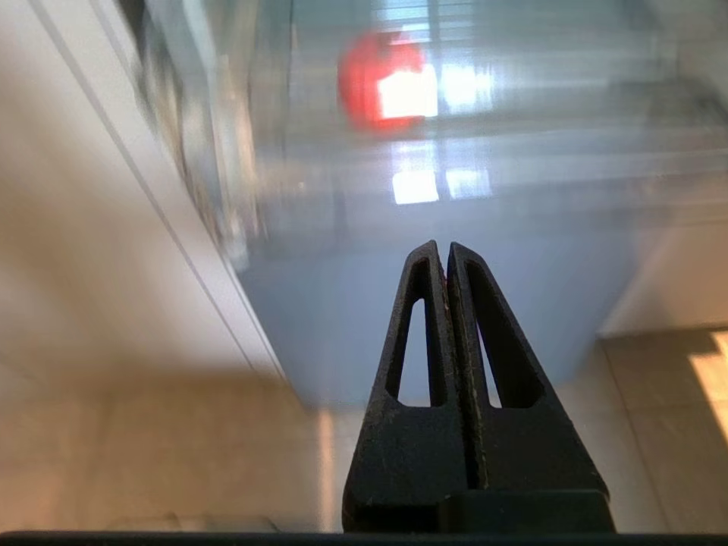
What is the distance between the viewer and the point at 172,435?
1.168 metres

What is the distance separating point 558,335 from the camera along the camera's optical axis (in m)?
0.915

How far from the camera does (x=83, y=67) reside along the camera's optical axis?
1.736ft

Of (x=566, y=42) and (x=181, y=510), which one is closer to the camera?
(x=566, y=42)

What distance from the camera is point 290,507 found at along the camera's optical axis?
3.478 feet

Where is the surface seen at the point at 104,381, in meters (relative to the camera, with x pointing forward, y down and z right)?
(1.116, 0.237, -0.568)

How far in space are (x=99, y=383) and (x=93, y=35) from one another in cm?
84.3

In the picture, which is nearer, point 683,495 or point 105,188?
point 105,188

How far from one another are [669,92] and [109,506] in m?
1.270

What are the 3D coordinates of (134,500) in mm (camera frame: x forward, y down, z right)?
(1091, 492, -494)

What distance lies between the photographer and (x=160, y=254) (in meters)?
0.779

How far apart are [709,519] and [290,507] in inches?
34.84

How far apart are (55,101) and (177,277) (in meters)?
0.333

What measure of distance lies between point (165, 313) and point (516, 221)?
64.0cm

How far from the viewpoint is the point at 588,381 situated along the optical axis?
1166 mm

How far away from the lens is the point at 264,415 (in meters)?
1.178

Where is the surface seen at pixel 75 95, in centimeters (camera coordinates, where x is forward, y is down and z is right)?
(55.7, -19.3, -31.3)

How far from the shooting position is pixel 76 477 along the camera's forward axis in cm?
112.6

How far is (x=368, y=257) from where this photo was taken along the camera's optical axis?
0.680m

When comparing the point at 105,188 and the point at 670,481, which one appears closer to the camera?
the point at 105,188

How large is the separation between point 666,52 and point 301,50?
40.8 centimetres
